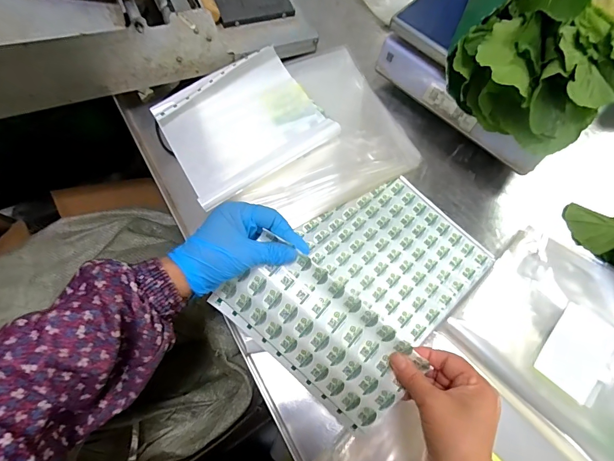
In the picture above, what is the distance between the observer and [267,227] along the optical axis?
0.361 meters

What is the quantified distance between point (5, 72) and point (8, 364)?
38.8 cm

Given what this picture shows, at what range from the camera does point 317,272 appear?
1.182 ft

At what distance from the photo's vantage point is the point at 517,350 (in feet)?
1.390

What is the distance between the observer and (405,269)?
1.553ft

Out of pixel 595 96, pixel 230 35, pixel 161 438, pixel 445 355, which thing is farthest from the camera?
pixel 230 35

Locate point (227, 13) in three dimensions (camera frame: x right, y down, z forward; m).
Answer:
(-0.125, -0.344, 0.584)

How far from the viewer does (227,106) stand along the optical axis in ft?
1.764

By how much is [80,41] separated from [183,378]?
0.508 metres

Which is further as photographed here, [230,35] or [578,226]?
[230,35]

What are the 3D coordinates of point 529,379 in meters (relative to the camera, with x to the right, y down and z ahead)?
(0.254, 0.170, 0.415)

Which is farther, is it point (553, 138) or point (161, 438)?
point (161, 438)

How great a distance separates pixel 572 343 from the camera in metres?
0.425

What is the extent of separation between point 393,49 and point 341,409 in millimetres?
487

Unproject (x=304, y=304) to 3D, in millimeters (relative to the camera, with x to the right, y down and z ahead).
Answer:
(-3, 73, 366)

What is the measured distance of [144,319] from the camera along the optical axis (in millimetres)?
299

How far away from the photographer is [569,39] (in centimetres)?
38.6

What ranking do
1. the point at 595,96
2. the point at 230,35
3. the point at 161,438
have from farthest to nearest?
the point at 230,35 → the point at 161,438 → the point at 595,96

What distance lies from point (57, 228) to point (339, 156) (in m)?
0.522

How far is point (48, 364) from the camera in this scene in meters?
0.269

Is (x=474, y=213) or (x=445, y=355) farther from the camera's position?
(x=474, y=213)

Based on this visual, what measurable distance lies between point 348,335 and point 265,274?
0.102 m

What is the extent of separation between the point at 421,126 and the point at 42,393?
1.829 feet
